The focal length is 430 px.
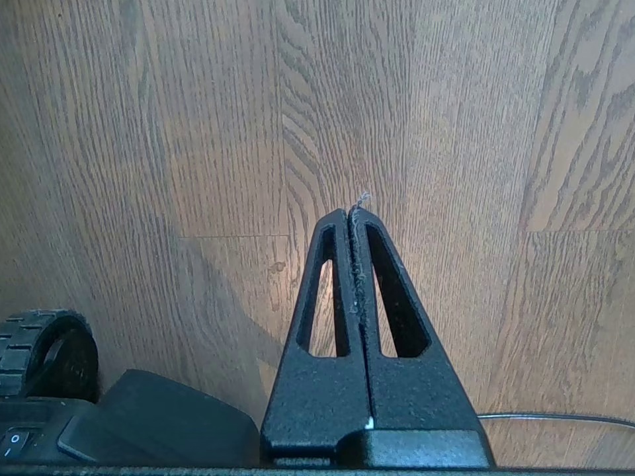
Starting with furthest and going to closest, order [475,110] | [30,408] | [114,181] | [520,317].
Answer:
[520,317] → [114,181] → [475,110] → [30,408]

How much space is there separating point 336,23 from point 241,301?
1.033ft

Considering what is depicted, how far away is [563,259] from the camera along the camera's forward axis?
469 millimetres

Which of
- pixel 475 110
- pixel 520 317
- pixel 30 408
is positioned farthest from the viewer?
pixel 520 317

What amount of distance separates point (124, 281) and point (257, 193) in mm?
199

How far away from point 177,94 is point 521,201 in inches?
14.41

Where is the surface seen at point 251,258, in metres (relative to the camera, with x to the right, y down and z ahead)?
(-0.076, 0.024, 0.484)

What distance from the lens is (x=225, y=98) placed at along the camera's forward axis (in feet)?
1.37

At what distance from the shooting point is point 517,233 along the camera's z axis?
1.502ft

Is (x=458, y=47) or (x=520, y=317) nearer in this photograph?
(x=458, y=47)

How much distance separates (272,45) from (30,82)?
0.24 meters

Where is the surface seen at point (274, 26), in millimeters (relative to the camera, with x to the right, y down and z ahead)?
(-40, -194, 390)

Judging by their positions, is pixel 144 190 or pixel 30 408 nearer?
pixel 30 408

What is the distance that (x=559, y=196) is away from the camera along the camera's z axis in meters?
0.44

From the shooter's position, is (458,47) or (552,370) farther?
(552,370)

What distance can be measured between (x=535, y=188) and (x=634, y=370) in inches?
11.44

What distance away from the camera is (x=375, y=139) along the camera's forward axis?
1.399ft

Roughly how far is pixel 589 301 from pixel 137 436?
0.50m

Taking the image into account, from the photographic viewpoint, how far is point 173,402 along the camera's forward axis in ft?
1.60

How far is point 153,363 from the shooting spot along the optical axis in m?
0.55

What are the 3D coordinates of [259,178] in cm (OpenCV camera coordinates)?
(-6.1, -6.2, 44.7)

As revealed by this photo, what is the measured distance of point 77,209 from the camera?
1.533ft

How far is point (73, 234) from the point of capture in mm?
479
